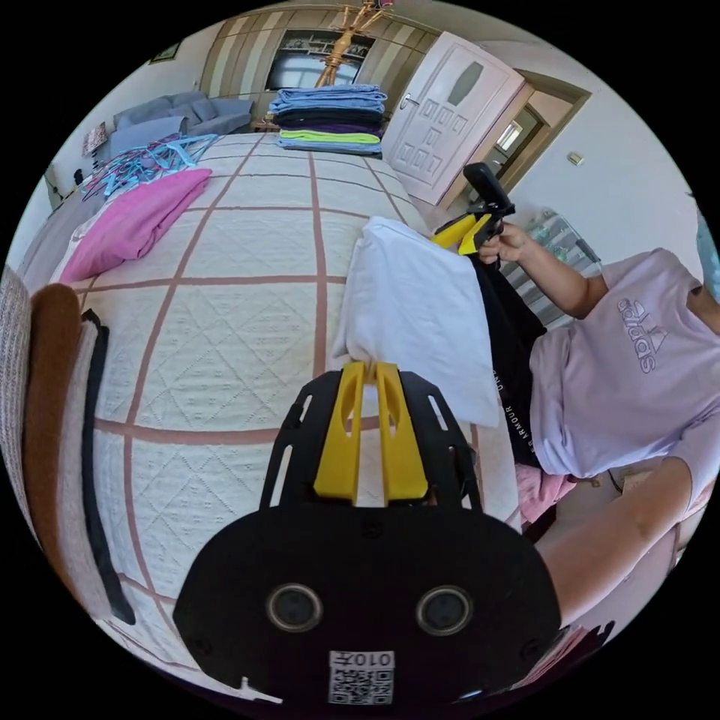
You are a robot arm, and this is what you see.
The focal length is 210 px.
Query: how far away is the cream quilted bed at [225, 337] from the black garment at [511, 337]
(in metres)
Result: 0.536 m
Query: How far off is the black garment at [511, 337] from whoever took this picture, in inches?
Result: 16.2 in
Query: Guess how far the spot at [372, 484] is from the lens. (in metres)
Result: 0.182 m
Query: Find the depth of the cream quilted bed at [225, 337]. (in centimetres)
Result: 19.0 cm
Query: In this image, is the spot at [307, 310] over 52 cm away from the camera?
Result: No
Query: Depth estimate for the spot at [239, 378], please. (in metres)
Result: 0.181 m
